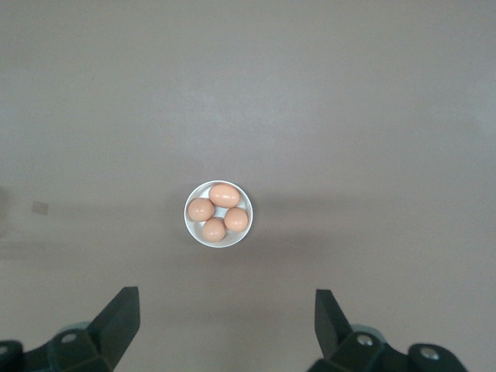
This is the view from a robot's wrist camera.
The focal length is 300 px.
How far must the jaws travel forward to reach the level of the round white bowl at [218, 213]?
39.2 cm from the fingertips.
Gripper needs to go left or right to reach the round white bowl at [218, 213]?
I'm going with left.
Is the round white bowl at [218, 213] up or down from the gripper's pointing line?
Go down.
